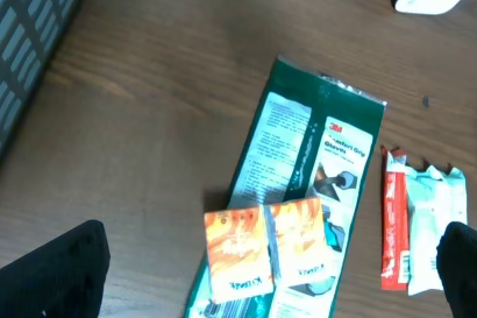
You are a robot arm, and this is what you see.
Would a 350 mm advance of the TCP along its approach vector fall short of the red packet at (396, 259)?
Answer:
No
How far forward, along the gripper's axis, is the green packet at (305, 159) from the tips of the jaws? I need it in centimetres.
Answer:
About 26.7 cm
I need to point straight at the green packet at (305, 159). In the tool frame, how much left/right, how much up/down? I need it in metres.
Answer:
0.037 m right / 0.152 m down
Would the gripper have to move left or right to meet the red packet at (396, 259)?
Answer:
Right
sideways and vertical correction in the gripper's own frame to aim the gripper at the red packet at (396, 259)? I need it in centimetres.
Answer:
13.2 cm right / 24.4 cm down
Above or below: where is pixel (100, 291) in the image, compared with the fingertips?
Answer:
Below
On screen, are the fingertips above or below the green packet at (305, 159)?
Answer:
Below
